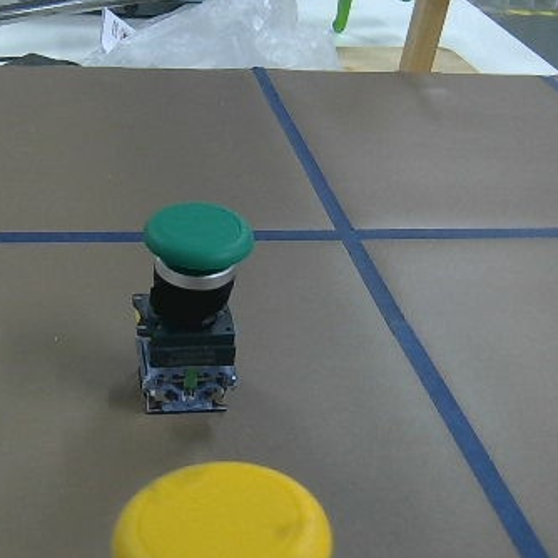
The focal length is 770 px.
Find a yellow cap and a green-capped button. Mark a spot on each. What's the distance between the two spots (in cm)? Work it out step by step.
Yellow cap: at (223, 542), depth ≈ 13.8 cm
Green-capped button: at (197, 236), depth ≈ 26.6 cm
Offset in the image plane ≈ 7.0 cm
Depth offset = 26.6 - 13.8 = 12.8 cm
Straight-line distance = √(offset in the image plane² + depth offset²) = √(7.0² + 12.8²) = 14.6 cm
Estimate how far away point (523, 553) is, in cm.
26.4
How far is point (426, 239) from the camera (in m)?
0.419
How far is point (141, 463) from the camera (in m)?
0.286
